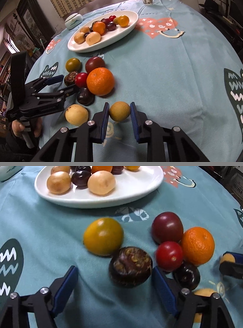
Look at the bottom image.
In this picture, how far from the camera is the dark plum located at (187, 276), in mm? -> 96 mm.
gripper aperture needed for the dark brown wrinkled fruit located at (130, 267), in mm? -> 39 mm.
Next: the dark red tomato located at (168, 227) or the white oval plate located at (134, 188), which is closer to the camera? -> The dark red tomato.
